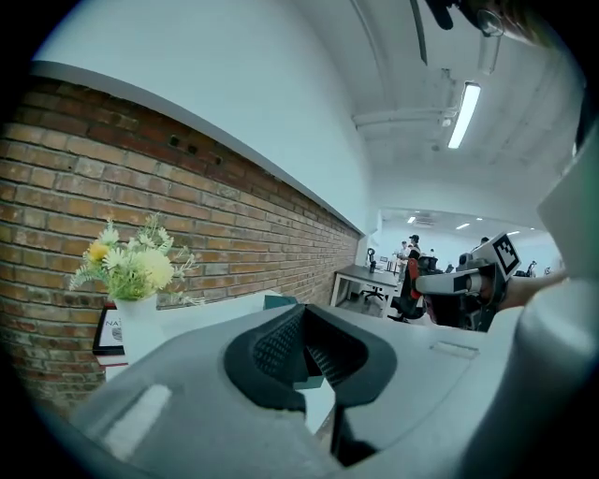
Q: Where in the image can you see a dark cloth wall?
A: I can't see the dark cloth wall here.
Q: Estimate the camera's range to the brick wall @ (235, 225). Report lengths in centimeters.
A: 63.9 centimetres
